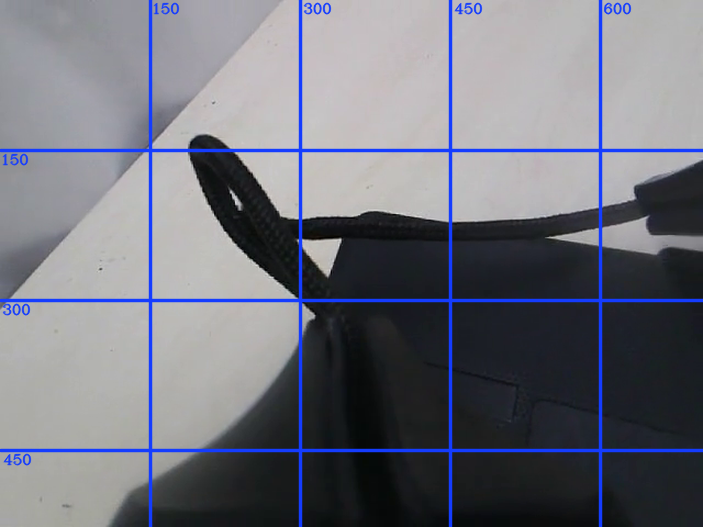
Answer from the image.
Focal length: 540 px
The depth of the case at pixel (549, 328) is 19.0 centimetres.
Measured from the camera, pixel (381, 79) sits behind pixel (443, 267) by 15.5 centimetres.
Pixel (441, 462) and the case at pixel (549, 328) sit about 14.0 centimetres from each other.
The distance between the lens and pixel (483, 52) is 35.5 centimetres.
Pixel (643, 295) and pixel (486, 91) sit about 18.7 centimetres from each other.
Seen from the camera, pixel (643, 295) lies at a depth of 18.8 centimetres.
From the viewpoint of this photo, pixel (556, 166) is 29.7 centimetres away.
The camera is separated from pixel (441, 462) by 6.4 centimetres.
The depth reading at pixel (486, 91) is 33.8 centimetres.
